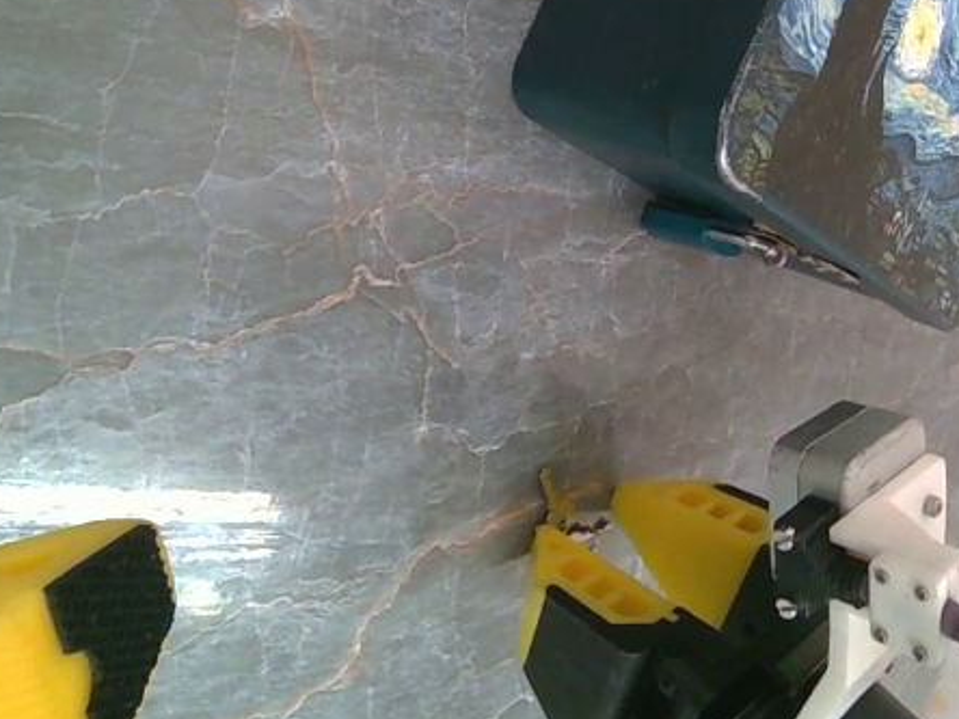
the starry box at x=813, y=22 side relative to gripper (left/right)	Right.
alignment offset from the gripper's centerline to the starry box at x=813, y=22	0.05 meters right and 0.04 meters up.
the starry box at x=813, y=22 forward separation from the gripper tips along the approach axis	0.12 meters.
